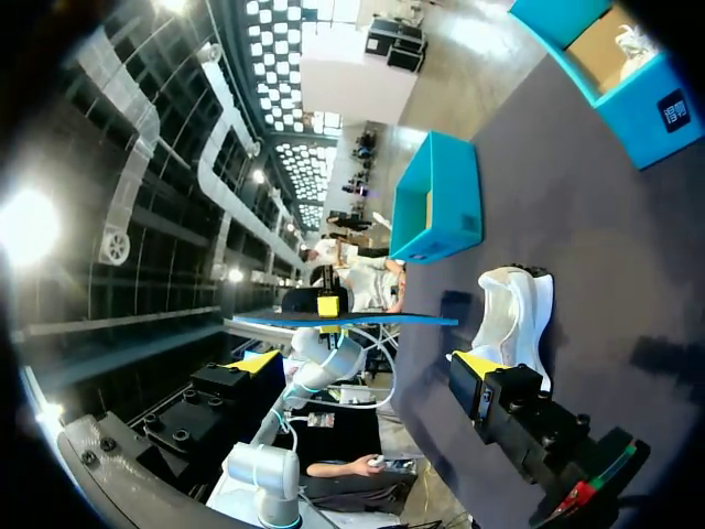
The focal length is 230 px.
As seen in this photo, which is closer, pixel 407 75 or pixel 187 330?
pixel 407 75

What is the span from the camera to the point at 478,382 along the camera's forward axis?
8.1 centimetres

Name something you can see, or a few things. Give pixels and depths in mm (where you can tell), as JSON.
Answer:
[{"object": "insole", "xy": [340, 321]}, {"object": "shoe", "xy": [517, 310], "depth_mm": 266}]

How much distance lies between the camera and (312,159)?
729.4 cm

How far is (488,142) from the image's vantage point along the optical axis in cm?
47.6

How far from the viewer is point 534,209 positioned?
1.097 ft

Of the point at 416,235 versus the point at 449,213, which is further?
the point at 416,235

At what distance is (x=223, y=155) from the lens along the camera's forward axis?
4865mm

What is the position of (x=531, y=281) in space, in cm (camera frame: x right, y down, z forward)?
(24.5, 1.6, 28.6)

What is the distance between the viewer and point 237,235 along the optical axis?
679.8 cm

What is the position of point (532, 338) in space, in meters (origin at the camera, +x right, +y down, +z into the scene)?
(0.241, 0.099, 0.267)

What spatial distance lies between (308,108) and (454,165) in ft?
21.390

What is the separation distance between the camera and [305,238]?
27.166ft

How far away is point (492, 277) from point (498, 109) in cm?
46.2

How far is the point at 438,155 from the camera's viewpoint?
1.692ft

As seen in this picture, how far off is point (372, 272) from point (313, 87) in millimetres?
5437

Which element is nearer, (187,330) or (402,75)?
(402,75)

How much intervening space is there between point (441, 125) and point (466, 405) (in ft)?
11.488
